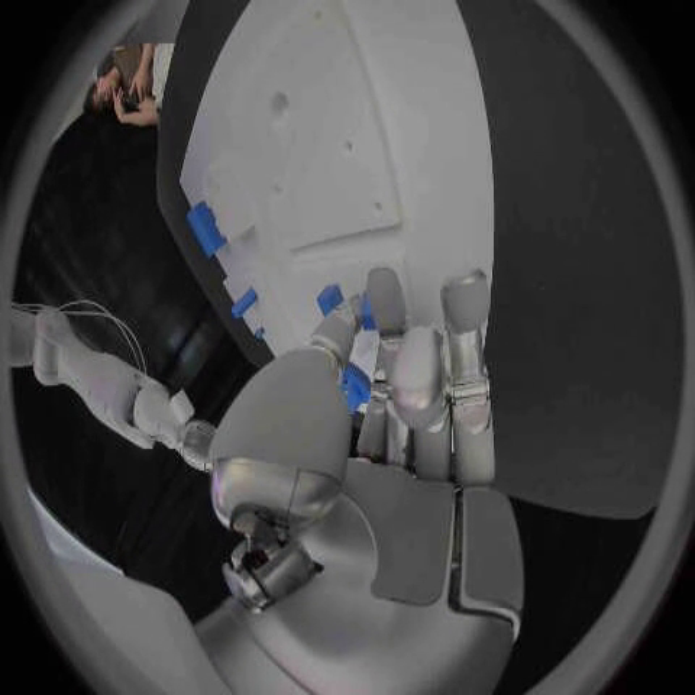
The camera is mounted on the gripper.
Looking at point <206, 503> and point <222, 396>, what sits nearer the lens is point <206, 503>.
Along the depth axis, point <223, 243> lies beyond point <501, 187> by 16 cm.
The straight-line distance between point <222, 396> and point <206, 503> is 51 cm.
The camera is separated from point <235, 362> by 110 cm.
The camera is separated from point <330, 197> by 11 cm.
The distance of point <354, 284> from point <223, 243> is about 21 cm.
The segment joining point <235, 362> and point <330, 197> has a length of 121 cm.
